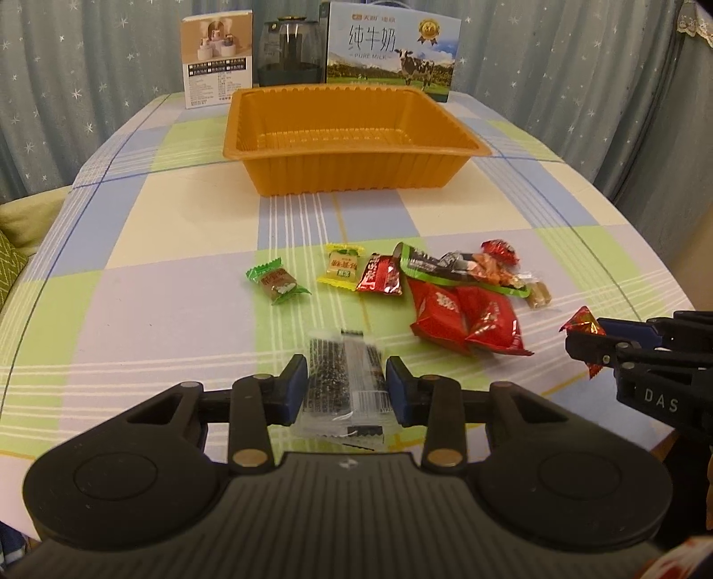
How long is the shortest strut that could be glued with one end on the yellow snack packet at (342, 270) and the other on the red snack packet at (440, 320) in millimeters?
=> 38 mm.
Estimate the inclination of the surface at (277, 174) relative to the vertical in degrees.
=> 18°.
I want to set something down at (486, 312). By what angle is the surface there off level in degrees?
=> 33°.
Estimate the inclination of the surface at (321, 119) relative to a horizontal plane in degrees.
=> 81°.
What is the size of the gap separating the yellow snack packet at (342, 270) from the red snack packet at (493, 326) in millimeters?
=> 72 mm.
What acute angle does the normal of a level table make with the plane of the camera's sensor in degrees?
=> 49°.
